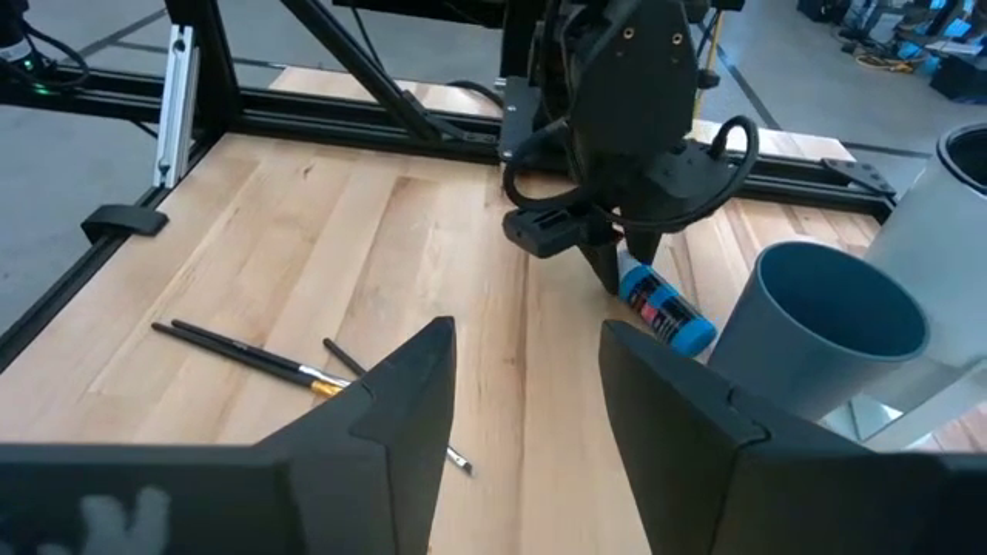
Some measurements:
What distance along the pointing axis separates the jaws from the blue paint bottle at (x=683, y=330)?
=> 0.222 m.
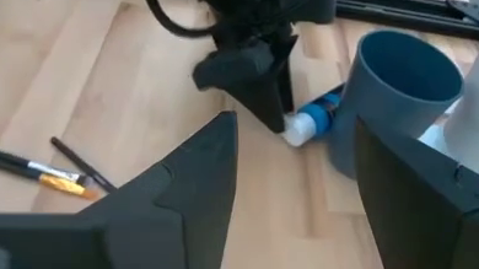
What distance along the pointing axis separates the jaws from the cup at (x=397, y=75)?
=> 0.233 m.
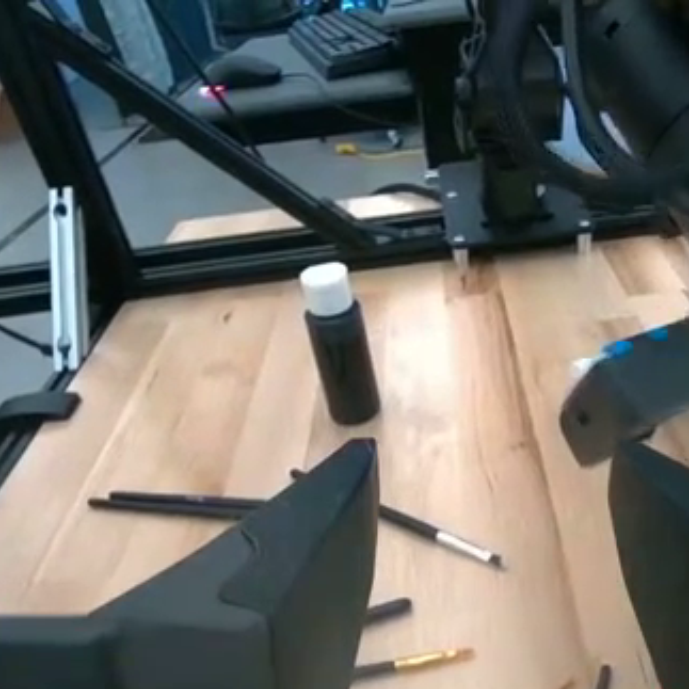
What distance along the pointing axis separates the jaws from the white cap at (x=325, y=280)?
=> 0.287 m.
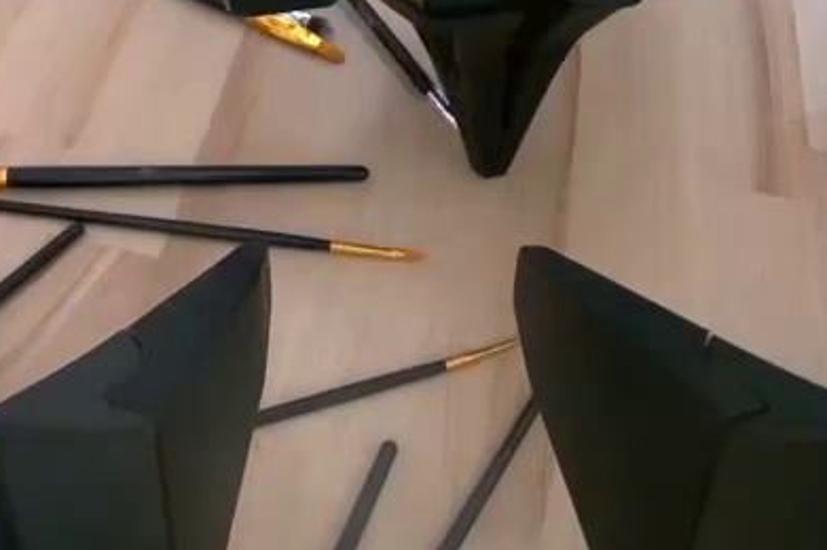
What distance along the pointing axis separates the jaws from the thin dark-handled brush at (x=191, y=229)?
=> 0.125 m.
